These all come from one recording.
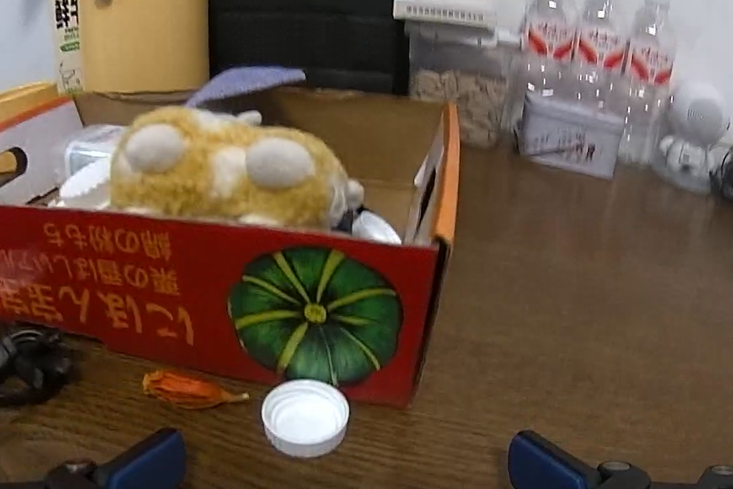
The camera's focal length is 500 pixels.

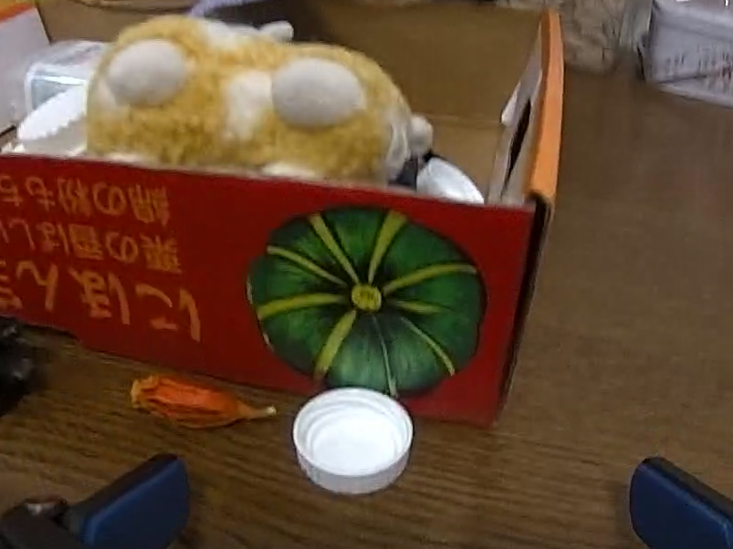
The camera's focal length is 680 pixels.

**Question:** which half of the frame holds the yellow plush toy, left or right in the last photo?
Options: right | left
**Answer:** left

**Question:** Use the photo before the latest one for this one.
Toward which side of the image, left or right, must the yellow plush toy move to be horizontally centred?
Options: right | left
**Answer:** right

